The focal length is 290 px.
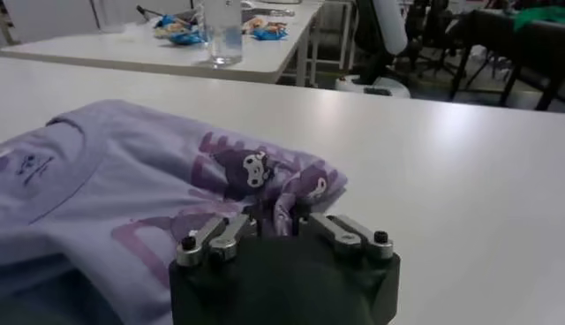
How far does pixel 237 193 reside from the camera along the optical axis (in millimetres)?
252

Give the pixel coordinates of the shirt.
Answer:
[132,186]

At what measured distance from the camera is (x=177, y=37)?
719 mm
